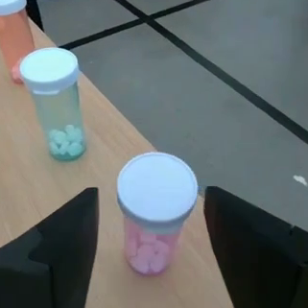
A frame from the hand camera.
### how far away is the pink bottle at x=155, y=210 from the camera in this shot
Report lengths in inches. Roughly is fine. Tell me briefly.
Somewhere near 4 inches.

